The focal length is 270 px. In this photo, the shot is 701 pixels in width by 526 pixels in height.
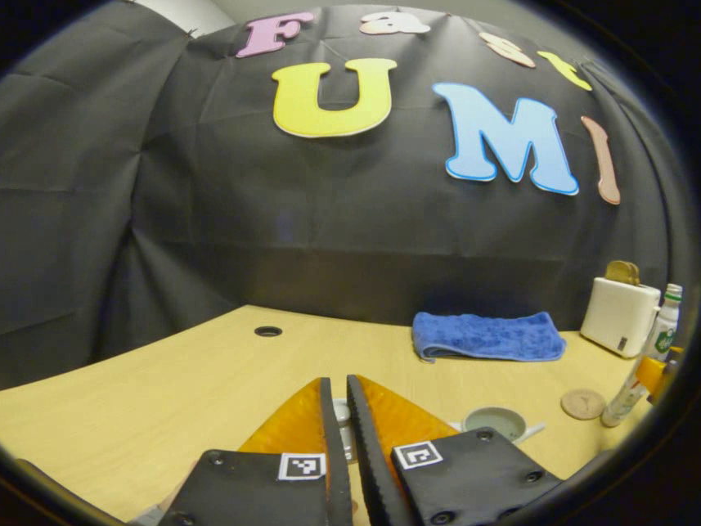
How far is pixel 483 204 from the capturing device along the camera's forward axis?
507 mm

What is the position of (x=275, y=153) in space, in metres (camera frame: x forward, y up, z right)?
(0.554, 0.302, -0.171)

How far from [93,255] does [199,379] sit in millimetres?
560

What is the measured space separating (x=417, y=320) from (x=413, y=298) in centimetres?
5.7

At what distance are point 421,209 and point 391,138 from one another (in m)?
0.198

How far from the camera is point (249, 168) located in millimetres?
563

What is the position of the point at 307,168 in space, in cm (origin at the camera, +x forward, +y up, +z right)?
(55.4, 24.8, -9.1)

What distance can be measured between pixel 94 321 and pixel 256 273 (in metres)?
0.518

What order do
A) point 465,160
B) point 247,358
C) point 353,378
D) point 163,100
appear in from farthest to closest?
1. point 163,100
2. point 465,160
3. point 247,358
4. point 353,378

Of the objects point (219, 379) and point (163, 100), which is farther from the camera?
point (163, 100)

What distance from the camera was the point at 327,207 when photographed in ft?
1.846

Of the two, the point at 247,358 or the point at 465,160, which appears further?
the point at 465,160

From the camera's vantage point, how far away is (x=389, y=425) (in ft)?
0.282

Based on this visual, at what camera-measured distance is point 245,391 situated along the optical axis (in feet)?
0.862

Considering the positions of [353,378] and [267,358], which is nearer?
[353,378]

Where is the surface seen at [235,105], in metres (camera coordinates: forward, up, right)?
(0.556, 0.519, -0.304)

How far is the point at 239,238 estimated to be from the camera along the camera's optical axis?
0.599m

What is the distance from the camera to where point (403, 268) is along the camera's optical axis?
55.9 cm

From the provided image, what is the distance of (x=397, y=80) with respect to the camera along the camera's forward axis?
0.513m

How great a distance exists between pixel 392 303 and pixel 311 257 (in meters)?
0.222

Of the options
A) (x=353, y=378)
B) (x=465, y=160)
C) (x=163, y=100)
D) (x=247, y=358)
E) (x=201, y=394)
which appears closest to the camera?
(x=353, y=378)

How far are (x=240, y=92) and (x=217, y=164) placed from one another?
28.5cm

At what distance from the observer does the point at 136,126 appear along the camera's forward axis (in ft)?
1.652
